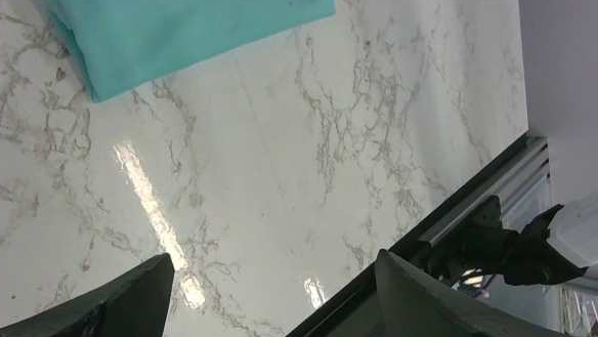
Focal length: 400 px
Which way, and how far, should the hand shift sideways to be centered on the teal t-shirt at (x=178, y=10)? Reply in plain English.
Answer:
0.066 m left, approximately.
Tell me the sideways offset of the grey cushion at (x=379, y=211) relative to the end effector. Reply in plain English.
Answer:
I don't see a grey cushion.
